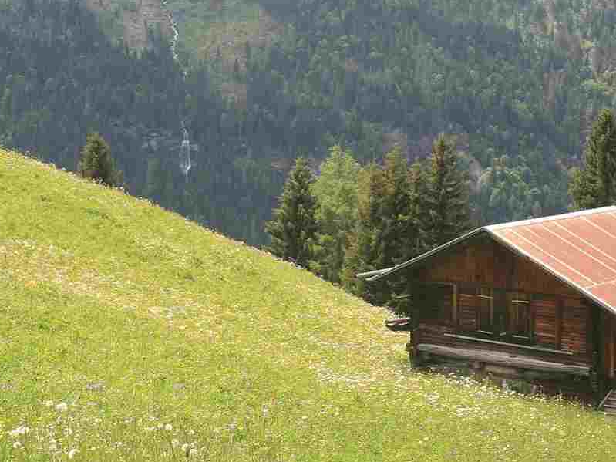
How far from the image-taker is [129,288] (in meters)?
41.4

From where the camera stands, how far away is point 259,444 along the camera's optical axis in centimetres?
2210

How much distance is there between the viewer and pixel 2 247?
135 feet

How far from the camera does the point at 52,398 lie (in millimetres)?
22436

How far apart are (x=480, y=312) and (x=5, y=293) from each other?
19938 mm

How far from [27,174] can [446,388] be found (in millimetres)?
25775

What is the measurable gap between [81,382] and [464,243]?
20.6 meters

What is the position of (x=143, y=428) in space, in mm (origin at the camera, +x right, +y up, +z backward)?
(-2716, -3254, -15491)

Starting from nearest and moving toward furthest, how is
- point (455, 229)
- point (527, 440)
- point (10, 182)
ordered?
point (527, 440) → point (10, 182) → point (455, 229)

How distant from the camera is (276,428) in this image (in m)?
25.3

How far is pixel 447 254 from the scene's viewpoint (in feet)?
138

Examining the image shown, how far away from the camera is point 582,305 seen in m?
38.1

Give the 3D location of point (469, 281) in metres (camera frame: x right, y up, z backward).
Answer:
(7.25, -2.24, -41.32)

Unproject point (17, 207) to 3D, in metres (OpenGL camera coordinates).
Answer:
(-14.09, 1.13, -45.62)

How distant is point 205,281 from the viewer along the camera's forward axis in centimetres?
4623

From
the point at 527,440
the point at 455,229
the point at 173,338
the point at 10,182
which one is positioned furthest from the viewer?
the point at 455,229

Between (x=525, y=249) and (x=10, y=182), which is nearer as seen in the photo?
(x=525, y=249)

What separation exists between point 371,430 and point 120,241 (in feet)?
77.3

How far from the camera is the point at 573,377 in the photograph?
38.4 m

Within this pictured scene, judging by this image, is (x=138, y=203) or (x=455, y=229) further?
(x=455, y=229)

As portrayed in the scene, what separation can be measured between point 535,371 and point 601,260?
19.7 ft

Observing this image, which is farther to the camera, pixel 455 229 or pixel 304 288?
pixel 455 229

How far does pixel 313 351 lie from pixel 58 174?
20.8 metres
